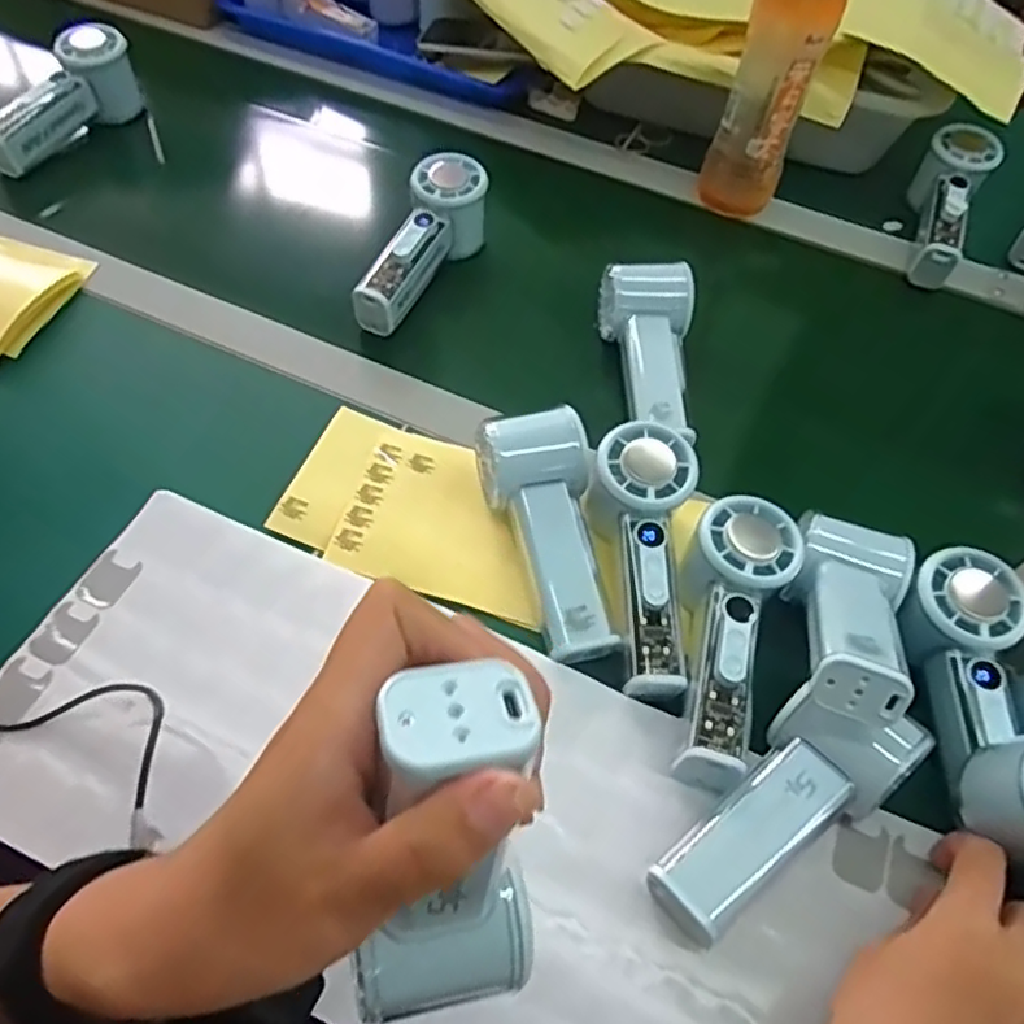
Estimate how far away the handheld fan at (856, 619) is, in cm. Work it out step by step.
Edges: (849, 523), (847, 719)
Real span ≈ 10.2 cm
Span in the image = √((849 - 847)² + (719 - 523)²) = 196 px
Focal length ≈ 780 px
Depth = focal length · real span / span in the image = 780 · 10.2 / 196 = 40.6 cm
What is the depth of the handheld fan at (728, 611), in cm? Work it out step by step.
Edges: (758, 497), (680, 781)
Real span ≈ 15.8 cm
Span in the image = √((758 - 680)² + (781 - 497)²) = 295 px
Depth = focal length · real span / span in the image = 780 · 15.8 / 295 = 41.8 cm
